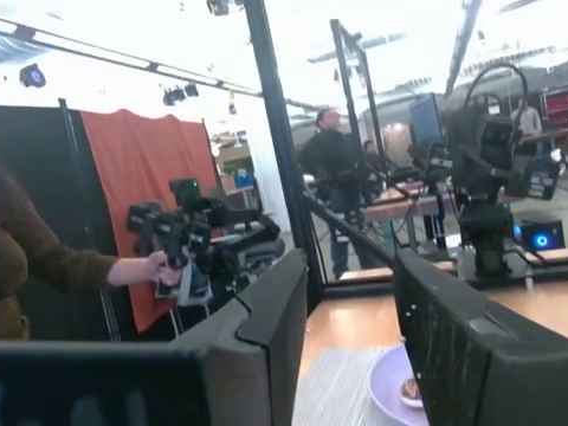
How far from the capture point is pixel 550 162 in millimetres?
534

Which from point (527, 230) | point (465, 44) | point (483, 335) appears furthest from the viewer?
point (465, 44)

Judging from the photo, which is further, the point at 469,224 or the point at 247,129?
the point at 247,129

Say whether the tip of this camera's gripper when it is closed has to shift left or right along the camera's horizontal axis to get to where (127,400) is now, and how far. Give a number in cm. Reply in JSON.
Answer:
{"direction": "left", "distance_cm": 3.2}

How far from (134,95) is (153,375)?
3719 mm

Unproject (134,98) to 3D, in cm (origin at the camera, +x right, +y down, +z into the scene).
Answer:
(-128.2, -98.3, 338.5)

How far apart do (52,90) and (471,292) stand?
11.633 feet

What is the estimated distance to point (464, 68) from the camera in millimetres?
4144

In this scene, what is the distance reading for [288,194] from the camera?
83.4 centimetres

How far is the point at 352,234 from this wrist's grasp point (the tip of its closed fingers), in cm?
70.6

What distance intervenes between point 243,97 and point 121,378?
4406mm

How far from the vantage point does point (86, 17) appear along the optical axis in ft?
9.752

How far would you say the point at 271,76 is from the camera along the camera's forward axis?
82.2cm

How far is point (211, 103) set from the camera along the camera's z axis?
13.177 ft

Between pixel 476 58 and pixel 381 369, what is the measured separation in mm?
4730

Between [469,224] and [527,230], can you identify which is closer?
[469,224]

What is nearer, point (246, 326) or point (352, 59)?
point (246, 326)

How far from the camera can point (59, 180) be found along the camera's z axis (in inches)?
83.41

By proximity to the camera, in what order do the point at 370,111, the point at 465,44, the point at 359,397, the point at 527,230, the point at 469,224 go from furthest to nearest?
the point at 465,44 → the point at 370,111 → the point at 527,230 → the point at 469,224 → the point at 359,397

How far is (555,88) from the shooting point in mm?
4143

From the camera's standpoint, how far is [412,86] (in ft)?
13.696

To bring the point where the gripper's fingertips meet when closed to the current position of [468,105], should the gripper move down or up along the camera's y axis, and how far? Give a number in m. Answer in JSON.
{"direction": "up", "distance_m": 0.194}

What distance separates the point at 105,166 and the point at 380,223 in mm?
1607

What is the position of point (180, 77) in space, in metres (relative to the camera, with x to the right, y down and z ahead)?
(-0.932, -1.229, 3.542)

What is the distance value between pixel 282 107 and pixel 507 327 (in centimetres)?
80.3

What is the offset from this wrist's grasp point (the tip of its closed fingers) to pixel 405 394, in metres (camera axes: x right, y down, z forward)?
(0.124, 0.193, 0.329)

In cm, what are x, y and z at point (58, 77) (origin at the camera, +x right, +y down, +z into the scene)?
(-168.7, -101.8, 297.8)
